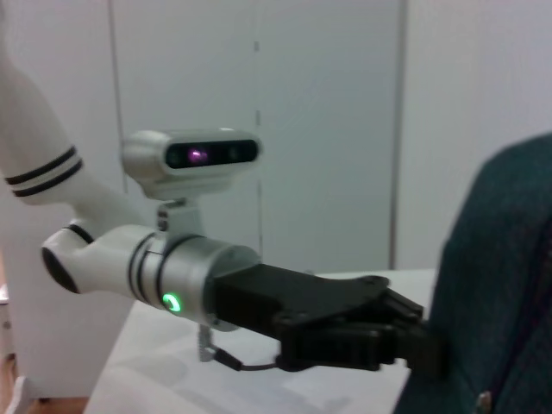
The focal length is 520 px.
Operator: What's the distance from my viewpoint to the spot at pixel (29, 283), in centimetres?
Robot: 150.9
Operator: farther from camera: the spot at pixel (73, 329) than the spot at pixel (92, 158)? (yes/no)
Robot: Yes
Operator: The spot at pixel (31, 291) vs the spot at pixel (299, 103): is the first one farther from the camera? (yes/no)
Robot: Yes
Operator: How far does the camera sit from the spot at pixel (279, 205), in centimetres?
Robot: 118.6
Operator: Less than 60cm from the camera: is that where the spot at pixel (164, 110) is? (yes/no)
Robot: No
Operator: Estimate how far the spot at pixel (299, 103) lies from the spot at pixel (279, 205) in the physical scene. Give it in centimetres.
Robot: 23.4
